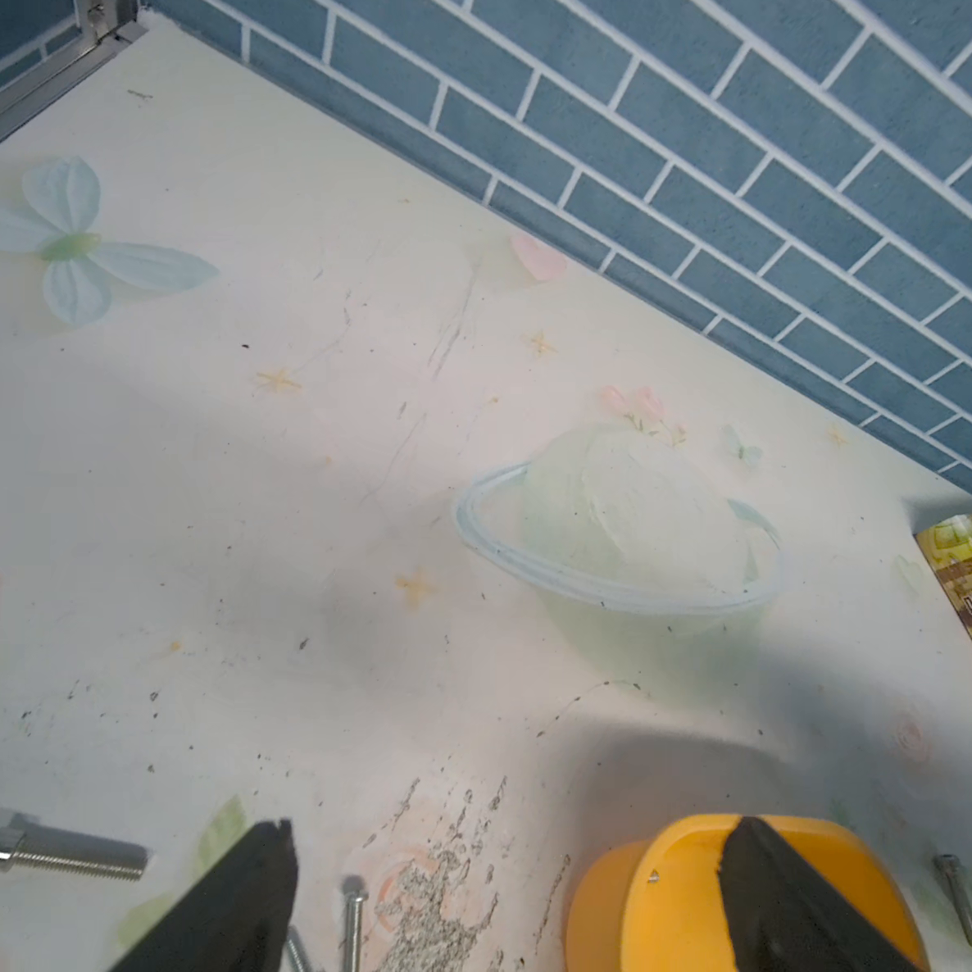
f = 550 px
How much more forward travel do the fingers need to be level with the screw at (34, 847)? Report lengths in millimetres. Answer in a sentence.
Looking down the gripper's axis, the fingertips are behind the screw at (34, 847) by 60 mm.

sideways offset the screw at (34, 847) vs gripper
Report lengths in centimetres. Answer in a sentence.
To line the gripper up with the screw at (34, 847), it needs to move 16.5 cm to the left.

